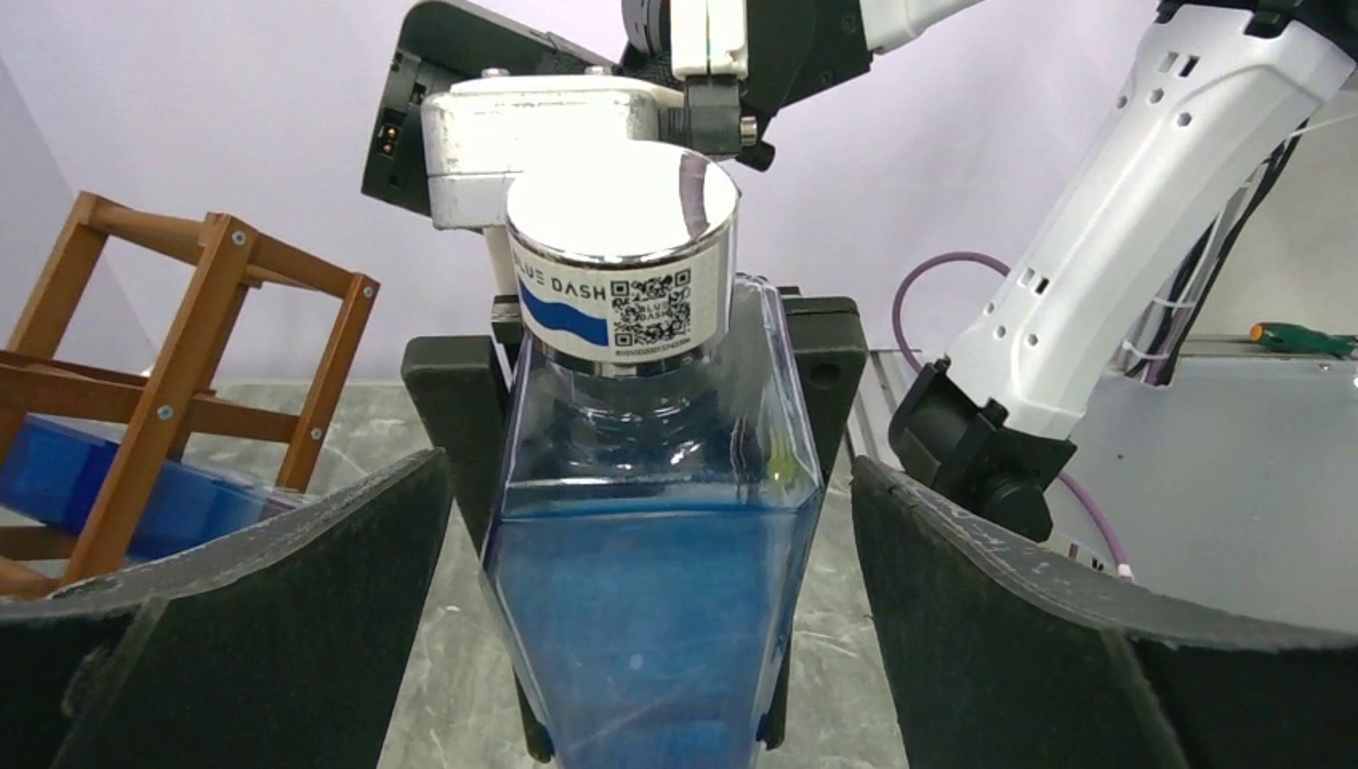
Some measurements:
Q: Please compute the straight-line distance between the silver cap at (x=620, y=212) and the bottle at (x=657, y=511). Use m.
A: 0.045 m
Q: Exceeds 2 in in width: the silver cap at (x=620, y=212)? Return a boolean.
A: false
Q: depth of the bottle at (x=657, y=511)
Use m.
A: 0.107 m
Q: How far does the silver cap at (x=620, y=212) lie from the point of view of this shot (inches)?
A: 3.7 in
